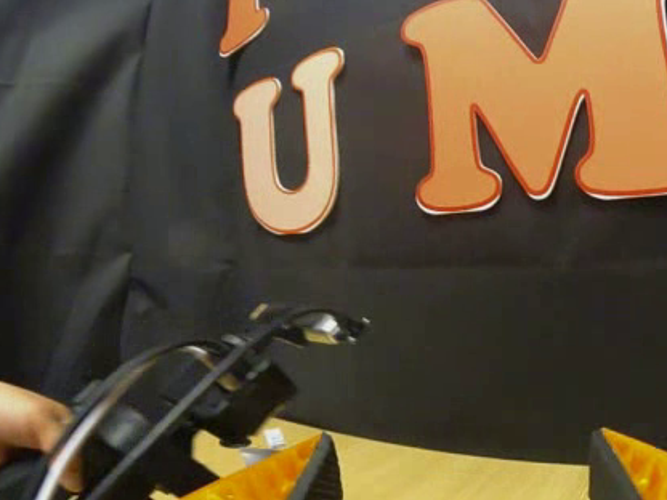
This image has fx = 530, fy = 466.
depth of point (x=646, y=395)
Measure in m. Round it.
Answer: 0.45
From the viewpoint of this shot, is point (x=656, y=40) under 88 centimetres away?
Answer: yes
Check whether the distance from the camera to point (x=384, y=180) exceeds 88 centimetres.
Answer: no
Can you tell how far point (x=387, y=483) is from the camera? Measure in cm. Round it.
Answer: 53
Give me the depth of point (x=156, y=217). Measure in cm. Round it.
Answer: 105
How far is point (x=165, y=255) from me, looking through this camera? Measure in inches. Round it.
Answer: 41
